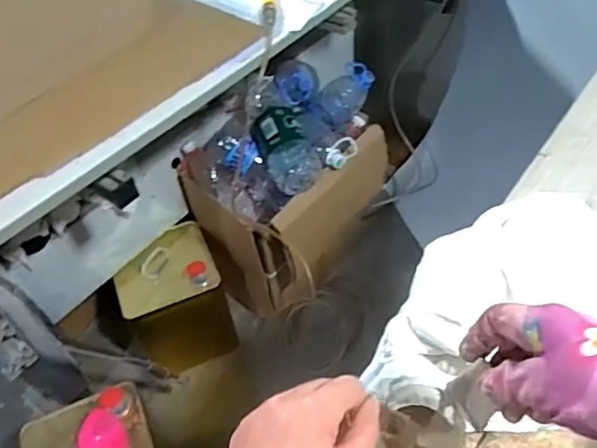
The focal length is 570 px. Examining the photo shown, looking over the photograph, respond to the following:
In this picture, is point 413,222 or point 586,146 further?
point 413,222

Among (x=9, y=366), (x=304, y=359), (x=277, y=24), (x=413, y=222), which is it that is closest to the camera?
(x=9, y=366)

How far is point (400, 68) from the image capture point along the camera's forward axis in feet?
5.558

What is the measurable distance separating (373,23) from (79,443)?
1360 mm

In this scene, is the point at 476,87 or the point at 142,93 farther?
the point at 476,87

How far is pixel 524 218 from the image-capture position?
0.615 metres

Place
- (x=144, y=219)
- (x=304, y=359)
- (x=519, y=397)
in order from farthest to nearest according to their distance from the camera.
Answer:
(x=304, y=359)
(x=144, y=219)
(x=519, y=397)

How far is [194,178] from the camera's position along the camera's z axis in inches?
55.27

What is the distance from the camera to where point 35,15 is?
2.881ft

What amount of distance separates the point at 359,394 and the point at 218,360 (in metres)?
1.314

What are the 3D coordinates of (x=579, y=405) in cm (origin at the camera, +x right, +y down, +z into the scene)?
(13.2, 8.5, 26.7)

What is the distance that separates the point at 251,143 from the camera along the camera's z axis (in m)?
1.322

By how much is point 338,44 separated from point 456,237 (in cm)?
123.6

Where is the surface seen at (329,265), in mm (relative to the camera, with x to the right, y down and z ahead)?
(94, 124, 1707)

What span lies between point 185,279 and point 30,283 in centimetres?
36.3

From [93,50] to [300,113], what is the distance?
0.563 metres

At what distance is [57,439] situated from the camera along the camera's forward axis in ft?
3.829

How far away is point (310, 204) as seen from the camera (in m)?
1.295

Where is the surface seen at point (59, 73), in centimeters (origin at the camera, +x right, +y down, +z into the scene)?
(-40.0, -25.1, 94.8)

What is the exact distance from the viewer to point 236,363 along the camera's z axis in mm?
1628

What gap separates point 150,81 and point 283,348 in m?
0.813

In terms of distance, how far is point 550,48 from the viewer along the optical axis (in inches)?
54.60

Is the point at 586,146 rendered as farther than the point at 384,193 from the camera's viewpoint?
No
